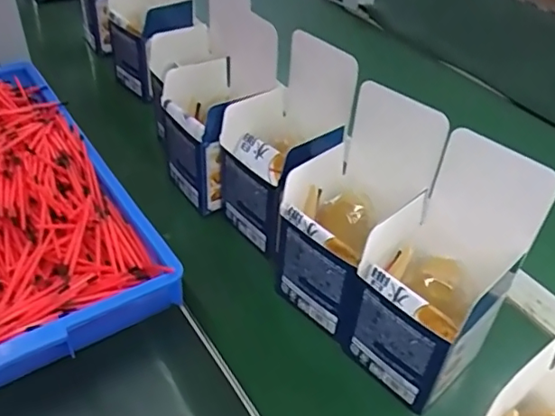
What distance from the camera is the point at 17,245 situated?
1.503 feet

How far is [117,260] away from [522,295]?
0.363 metres

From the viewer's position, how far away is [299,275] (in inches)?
18.36

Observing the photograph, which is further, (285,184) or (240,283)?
(240,283)

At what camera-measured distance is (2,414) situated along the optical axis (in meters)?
0.402

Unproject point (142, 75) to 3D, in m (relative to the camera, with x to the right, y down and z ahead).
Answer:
(-0.174, -0.170, 0.712)

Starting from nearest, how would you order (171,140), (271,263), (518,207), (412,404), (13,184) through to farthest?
(518,207)
(412,404)
(13,184)
(271,263)
(171,140)

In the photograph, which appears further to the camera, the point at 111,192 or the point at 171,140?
the point at 171,140

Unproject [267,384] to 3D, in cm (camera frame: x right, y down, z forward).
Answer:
(-0.9, 15.2, 47.8)

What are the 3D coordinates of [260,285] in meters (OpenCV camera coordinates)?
(-0.016, 0.074, 0.526)

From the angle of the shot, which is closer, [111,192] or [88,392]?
[88,392]

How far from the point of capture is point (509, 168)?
1.206ft

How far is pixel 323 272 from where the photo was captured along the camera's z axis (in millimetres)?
436

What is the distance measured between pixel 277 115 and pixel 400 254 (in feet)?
0.673

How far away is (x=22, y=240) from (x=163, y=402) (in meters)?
0.179

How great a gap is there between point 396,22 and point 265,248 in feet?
2.264

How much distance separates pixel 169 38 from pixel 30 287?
32.3cm

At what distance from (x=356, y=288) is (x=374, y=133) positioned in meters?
0.143

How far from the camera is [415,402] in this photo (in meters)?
0.416

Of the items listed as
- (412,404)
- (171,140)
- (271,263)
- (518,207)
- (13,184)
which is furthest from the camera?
(171,140)

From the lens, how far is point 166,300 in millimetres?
451

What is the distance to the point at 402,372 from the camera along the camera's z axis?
405 millimetres

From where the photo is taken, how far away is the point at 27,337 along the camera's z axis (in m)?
0.389
